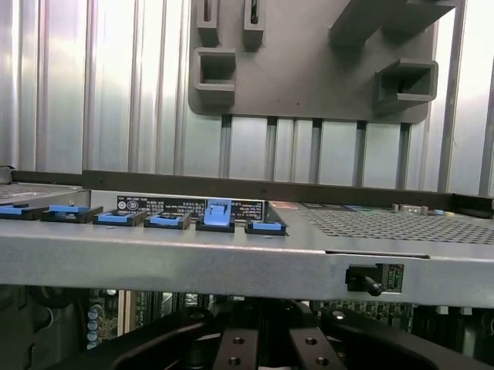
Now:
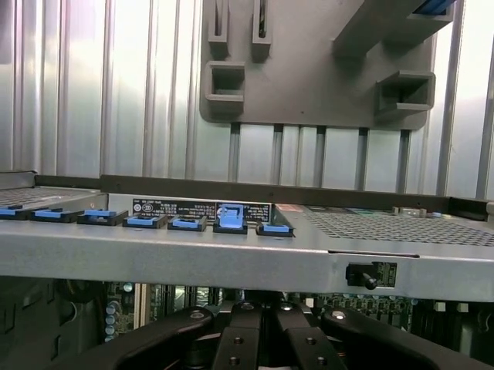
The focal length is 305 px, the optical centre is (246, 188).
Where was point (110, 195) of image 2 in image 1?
[93, 192]
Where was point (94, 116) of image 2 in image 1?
[76, 107]
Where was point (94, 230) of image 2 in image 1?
[60, 229]
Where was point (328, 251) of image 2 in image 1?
[325, 252]
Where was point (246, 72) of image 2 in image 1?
[237, 61]
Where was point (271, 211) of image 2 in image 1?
[264, 209]
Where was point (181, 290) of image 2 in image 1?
[169, 293]
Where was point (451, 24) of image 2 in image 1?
[454, 13]
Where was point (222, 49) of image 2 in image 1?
[212, 37]
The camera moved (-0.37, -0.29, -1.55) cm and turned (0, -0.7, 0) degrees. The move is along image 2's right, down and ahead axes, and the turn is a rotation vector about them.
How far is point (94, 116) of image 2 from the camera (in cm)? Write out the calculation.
In image 1: (76, 107)
Lens distortion: small
Without the rotation = (76, 107) rotated by (0, 0.7, 0) degrees = (81, 108)
Shift in x = 81 - 94 = -13 px
Pixels from centre = 81 - 246 = -165 px
Depth = (focal length · move right - pixels from centre · move ahead) / shift = (305 · (-0.37) - (-165) · (-1.55)) / (-13) = (-112.85 - 255.75) / (-13) = -368.6 / (-13) = 28.4 cm
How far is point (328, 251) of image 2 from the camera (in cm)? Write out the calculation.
In image 1: (325, 252)
Lens distortion: small
Without the rotation = (325, 252) rotated by (0, 0.7, 0) degrees = (329, 252)
Shift in x = 329 - 328 = 1 px, too small to triangulate
Depth ≈ 11.6 cm
